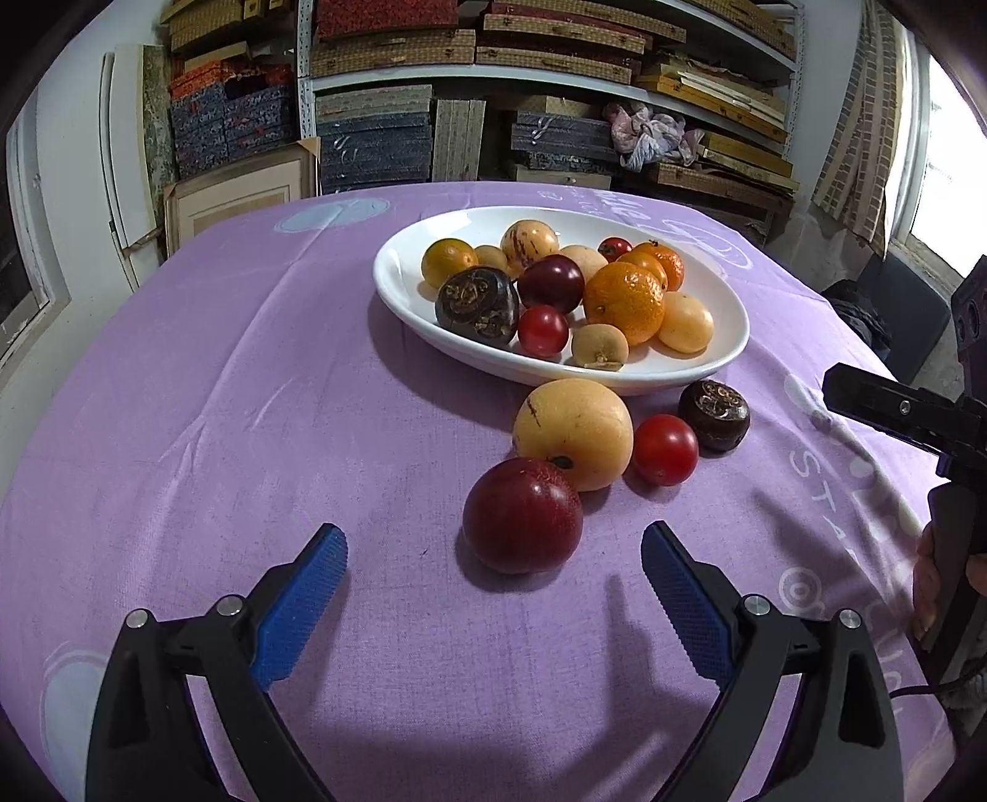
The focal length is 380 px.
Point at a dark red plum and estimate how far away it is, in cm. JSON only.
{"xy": [524, 514], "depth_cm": 11.1}
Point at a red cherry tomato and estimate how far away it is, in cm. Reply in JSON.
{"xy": [664, 448], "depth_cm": 14.5}
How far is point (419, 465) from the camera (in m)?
0.163
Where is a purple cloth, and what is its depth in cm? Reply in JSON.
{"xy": [245, 432], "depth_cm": 16.8}
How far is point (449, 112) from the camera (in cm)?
94.9
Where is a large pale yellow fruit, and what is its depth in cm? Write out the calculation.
Location: (573, 432)
Endpoints: (525, 399), (628, 462)
Span in pixels = sqrt((628 - 525)^2 + (462 - 399)^2) = 121 px
Actual span ≈ 4.6 cm
Depth = focal length * actual span / span in pixels = 380 * 4.6 / 121 = 14.4 cm
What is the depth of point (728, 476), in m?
0.165
